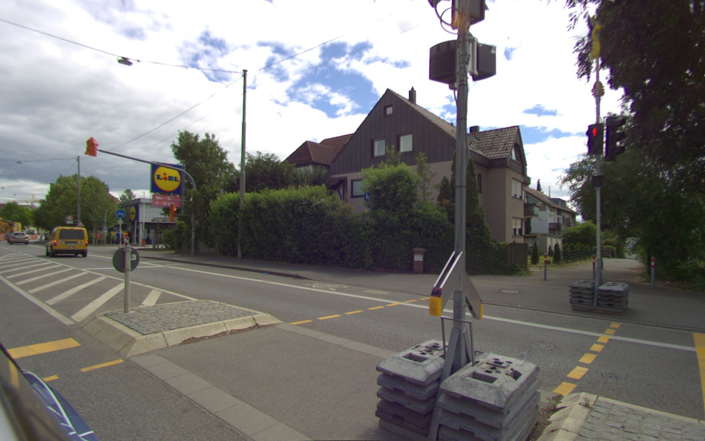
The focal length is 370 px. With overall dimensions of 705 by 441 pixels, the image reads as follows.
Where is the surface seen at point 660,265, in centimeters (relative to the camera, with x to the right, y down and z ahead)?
(1158, 166, 1354)

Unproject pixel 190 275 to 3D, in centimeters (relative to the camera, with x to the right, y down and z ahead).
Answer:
(-548, 191, 1282)

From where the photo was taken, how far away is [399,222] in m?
13.9

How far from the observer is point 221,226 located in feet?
67.7

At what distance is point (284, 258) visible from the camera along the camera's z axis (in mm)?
17553

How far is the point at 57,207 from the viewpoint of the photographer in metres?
50.2

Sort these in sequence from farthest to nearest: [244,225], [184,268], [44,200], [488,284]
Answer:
1. [44,200]
2. [244,225]
3. [184,268]
4. [488,284]

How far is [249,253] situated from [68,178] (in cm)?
5378

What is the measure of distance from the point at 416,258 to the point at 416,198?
7.73 ft

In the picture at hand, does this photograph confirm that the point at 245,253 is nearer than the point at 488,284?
No

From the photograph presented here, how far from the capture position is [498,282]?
1078 cm

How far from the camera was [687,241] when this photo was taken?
1260 centimetres

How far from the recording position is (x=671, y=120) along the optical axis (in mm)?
10256

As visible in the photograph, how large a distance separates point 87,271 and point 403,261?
1152 cm

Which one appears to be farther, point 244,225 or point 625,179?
point 244,225

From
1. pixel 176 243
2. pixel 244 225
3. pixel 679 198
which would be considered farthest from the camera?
pixel 176 243

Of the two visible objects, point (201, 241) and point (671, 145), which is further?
point (201, 241)

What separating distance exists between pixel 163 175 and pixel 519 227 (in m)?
29.2

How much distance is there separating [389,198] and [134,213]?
52.7 m

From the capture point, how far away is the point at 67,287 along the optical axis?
9.19 metres

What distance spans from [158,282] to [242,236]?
8.83 metres

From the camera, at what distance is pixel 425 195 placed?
50.1ft

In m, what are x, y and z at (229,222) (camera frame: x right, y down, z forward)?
(-6.44, 0.18, 20.14)
